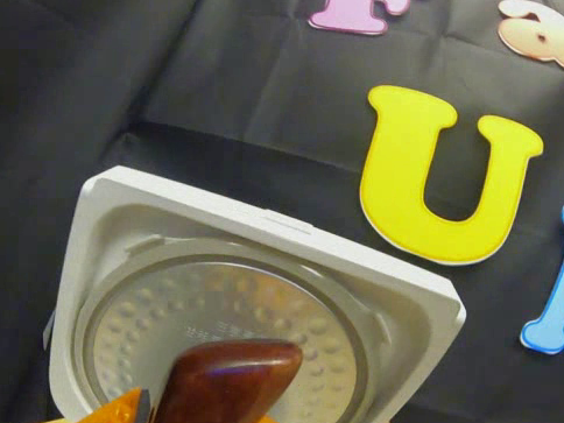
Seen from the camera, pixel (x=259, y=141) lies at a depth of 69.7 centimetres.
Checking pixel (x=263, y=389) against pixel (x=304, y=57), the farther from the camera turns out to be pixel (x=304, y=57).
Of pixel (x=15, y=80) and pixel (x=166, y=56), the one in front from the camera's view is pixel (x=15, y=80).
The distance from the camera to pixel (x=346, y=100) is 67.8 centimetres.
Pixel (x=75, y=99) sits 66.7 centimetres from the camera.
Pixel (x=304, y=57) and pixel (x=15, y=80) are 58.1 centimetres apart.
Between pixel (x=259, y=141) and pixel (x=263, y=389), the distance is 65.5 centimetres.
